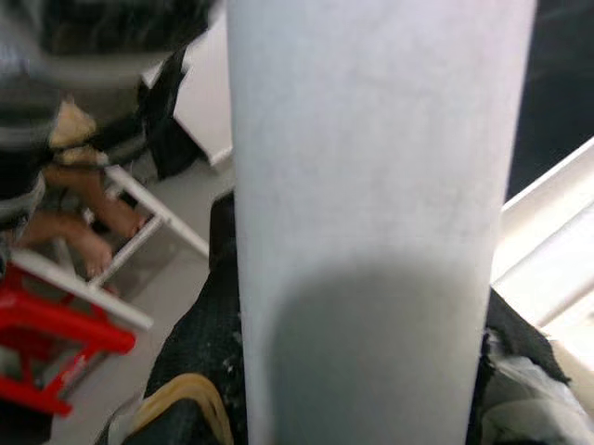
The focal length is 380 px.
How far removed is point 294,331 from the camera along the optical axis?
55mm

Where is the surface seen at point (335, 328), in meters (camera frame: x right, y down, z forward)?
(0.005, 0.016, 0.054)

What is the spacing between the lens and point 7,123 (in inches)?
7.31

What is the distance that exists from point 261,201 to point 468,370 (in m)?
0.041

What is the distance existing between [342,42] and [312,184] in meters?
0.018

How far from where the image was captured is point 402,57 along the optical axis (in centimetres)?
4.6

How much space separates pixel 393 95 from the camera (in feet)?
0.155

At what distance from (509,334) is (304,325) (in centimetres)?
3.6

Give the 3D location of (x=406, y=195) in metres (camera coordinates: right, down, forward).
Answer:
(0.014, -0.003, 0.050)

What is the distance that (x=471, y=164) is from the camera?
5.1 cm

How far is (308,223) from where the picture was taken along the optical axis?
0.169 ft

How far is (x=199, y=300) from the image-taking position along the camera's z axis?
0.070 m

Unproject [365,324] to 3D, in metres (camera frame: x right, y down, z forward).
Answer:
(0.009, 0.015, 0.053)

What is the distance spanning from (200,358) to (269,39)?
4.9cm

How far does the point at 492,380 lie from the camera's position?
0.195ft

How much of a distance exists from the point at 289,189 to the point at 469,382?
0.135 ft

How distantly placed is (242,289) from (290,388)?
16 millimetres

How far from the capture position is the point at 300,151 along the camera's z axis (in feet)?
0.164
